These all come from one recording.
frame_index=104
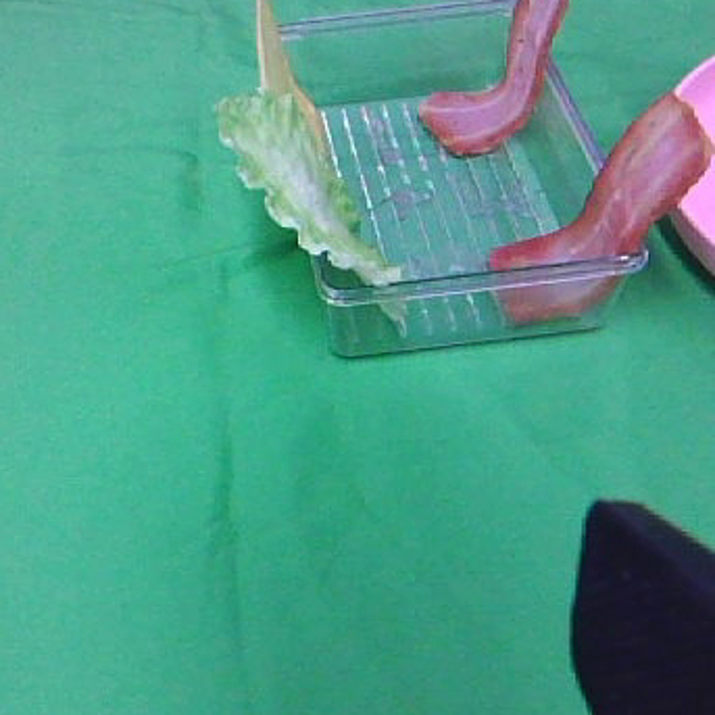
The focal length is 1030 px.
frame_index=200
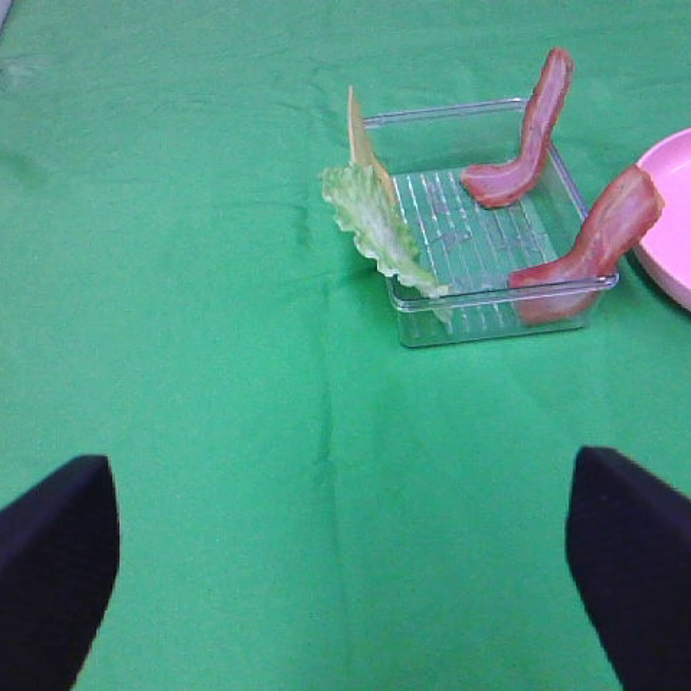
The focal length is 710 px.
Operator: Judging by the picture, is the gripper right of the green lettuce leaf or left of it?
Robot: left
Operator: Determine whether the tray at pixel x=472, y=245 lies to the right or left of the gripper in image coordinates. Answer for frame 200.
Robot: right
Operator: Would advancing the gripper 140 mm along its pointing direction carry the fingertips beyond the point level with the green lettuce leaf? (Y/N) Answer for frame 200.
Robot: N
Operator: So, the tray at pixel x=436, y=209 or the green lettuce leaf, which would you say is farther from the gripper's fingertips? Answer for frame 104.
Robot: the tray
